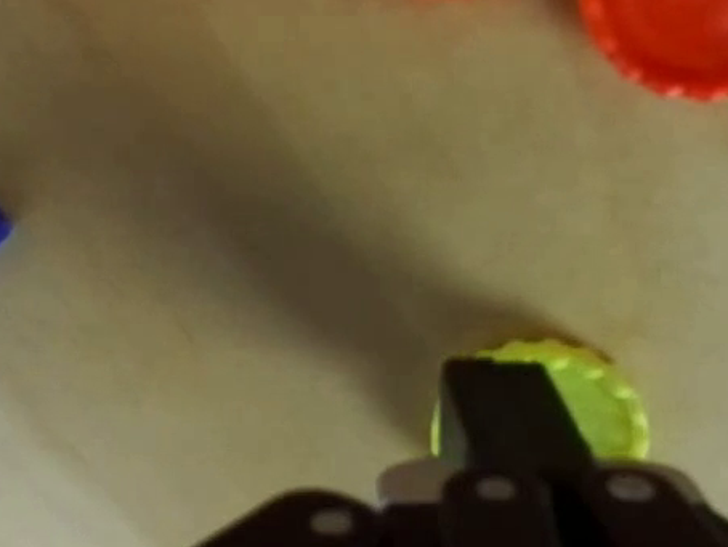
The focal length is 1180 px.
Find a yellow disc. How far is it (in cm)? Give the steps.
Pixel: (608, 411)
Opposite edges: (521, 341), (649, 448)
Size in the image = sqrt((649 - 521)^2 + (448 - 341)^2) = 167 px
True size ≈ 2.6 cm
Depth = focal length * true size / size in the image = 1180 * 2.6 / 167 = 18.4 cm
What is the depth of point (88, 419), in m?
0.195
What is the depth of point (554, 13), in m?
0.148
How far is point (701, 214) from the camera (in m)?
0.159
